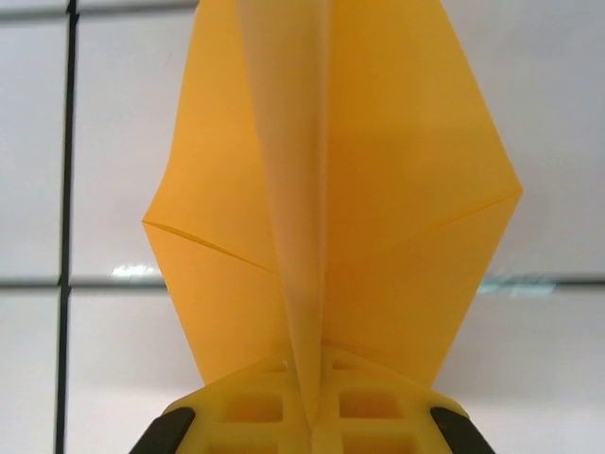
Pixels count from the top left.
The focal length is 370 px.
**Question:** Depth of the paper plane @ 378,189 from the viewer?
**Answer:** 10.7cm.

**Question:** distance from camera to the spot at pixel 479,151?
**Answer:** 11.3cm.

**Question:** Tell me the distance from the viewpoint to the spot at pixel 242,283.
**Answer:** 10.7cm.

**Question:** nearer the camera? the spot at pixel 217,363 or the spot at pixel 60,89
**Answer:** The spot at pixel 217,363.

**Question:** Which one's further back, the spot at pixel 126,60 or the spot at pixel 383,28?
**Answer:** The spot at pixel 126,60.

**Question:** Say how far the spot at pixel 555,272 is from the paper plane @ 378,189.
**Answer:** 6.4cm.

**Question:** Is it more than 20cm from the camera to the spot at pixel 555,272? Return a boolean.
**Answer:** False

